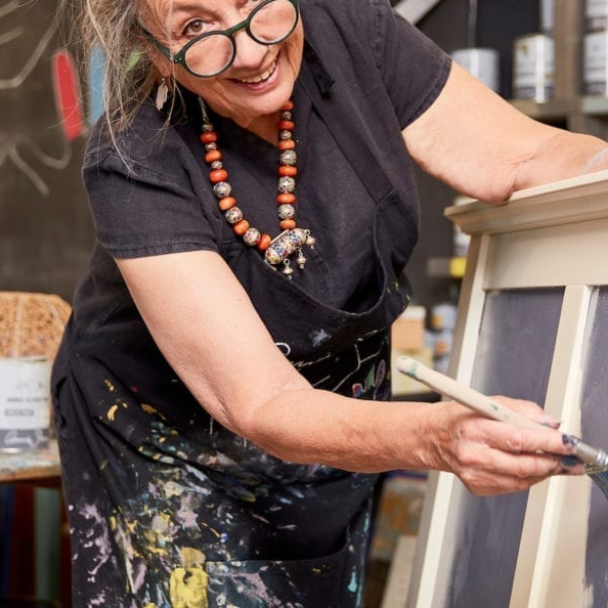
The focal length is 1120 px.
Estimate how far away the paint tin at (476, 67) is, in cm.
339.6
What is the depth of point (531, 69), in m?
3.205
